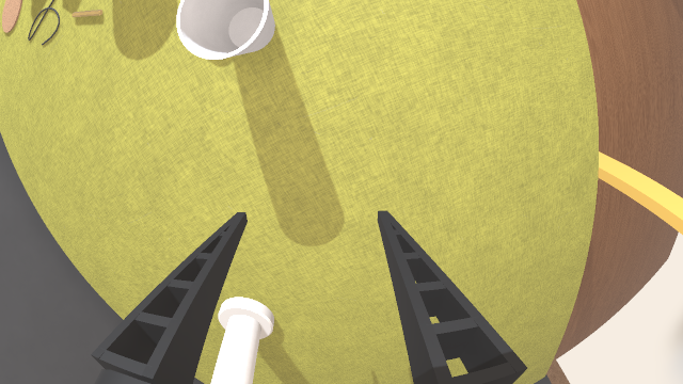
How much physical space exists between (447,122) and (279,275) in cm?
28.8

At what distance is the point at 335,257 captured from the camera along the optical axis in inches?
13.43

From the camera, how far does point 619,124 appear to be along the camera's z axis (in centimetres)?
103.2

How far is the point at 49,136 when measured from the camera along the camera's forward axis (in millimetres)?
233

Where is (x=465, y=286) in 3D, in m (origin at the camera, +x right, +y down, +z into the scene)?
(0.200, 0.152, 0.386)

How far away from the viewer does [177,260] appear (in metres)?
0.333

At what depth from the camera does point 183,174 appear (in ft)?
0.920

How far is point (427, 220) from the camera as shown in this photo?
1.068 feet

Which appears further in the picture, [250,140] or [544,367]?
[544,367]

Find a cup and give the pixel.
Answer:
[224, 27]

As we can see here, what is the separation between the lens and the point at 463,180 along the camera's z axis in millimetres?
305

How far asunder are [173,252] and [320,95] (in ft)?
0.961

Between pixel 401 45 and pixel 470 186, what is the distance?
0.185 meters

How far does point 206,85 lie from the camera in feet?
0.793

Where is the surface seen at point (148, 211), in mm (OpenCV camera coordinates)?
(-258, 26, 298)

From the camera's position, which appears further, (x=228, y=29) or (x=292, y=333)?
(x=292, y=333)

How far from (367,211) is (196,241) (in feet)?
0.746

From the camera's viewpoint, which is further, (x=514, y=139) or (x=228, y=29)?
(x=514, y=139)
